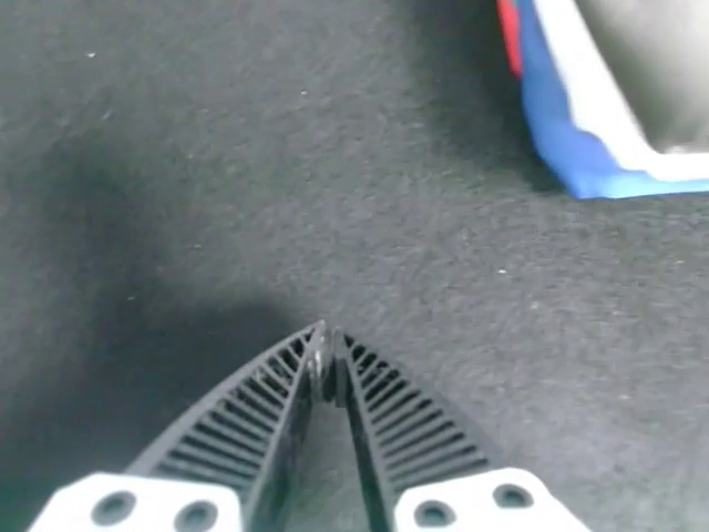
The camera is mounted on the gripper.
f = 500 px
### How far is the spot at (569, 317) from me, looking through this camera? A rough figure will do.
about 16cm

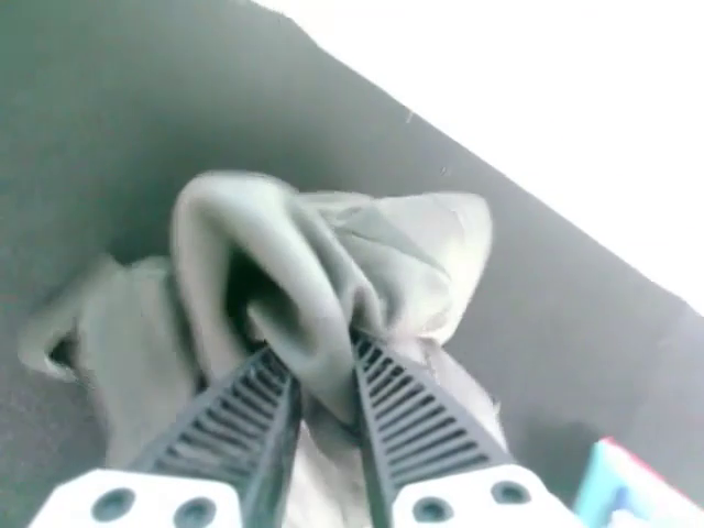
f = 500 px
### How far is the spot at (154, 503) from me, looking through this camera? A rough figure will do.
about 7cm

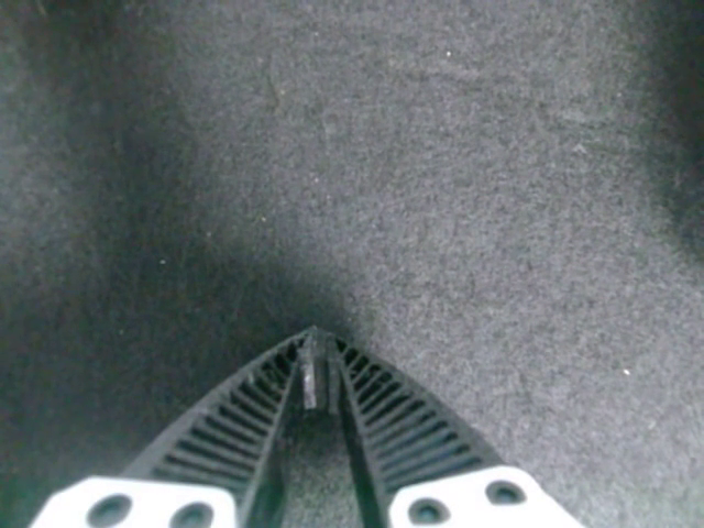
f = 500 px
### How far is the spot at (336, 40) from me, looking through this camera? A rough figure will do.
about 14cm

